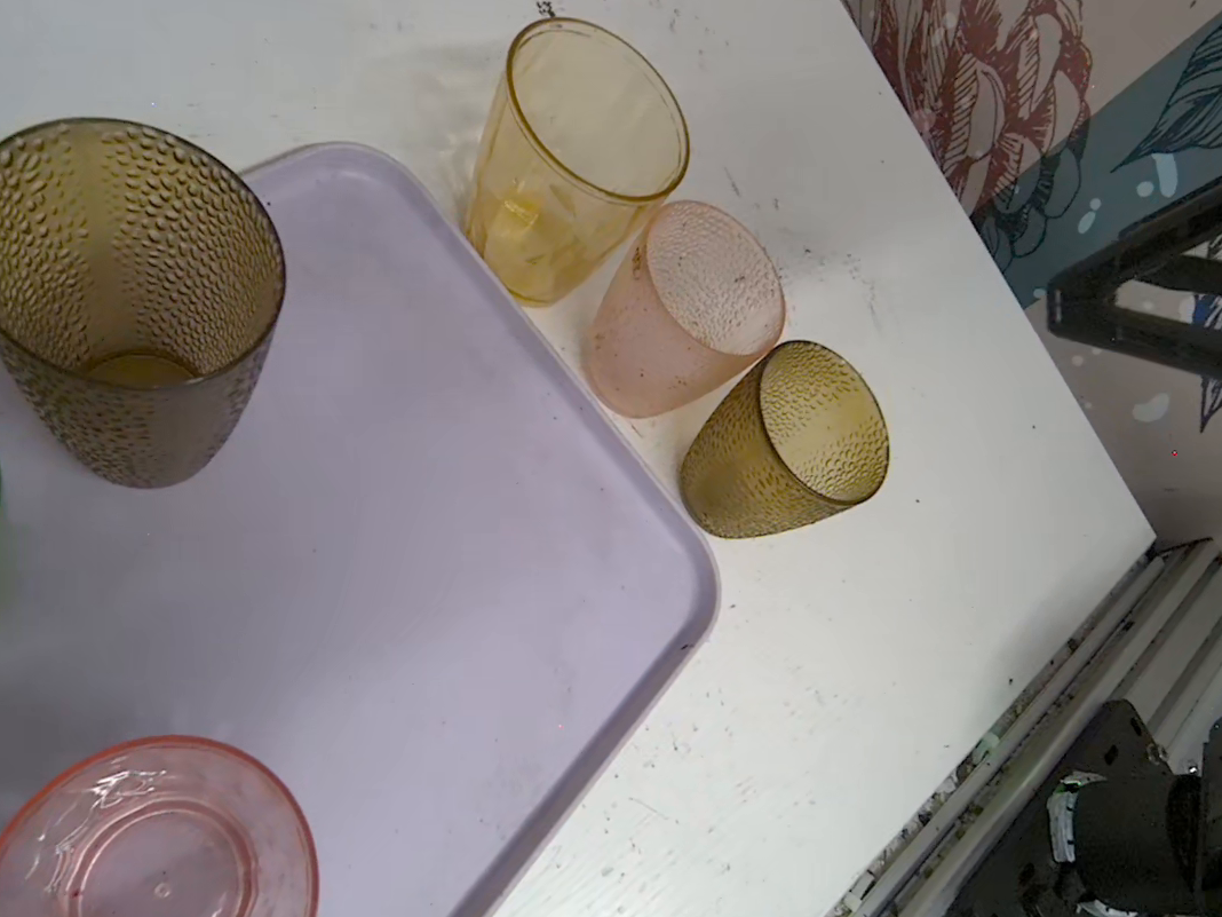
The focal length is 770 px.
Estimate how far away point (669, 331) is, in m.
0.316
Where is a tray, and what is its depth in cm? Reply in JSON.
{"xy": [417, 601], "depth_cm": 31.1}
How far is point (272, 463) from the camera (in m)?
0.303
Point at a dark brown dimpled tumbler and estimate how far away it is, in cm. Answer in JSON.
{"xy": [119, 253], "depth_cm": 25.2}
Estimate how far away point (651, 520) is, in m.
0.371
